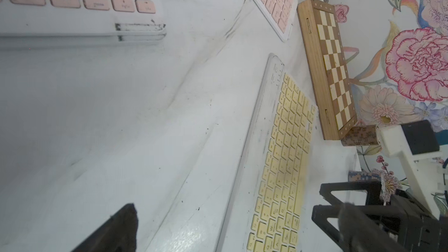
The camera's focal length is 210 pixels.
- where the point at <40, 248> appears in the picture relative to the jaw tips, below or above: Below.
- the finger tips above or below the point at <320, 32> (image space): Below.
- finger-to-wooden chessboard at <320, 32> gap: 14 inches.
